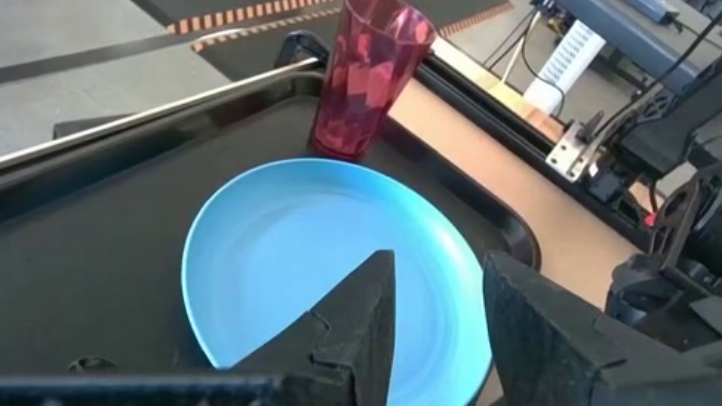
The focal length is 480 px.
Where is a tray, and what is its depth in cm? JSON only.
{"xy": [52, 234], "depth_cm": 33.1}
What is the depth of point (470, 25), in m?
3.479
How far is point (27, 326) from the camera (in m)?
0.283
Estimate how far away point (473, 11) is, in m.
3.729
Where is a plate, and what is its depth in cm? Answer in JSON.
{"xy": [295, 221], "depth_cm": 41.6}
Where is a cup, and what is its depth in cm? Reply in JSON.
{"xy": [365, 79], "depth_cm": 44.7}
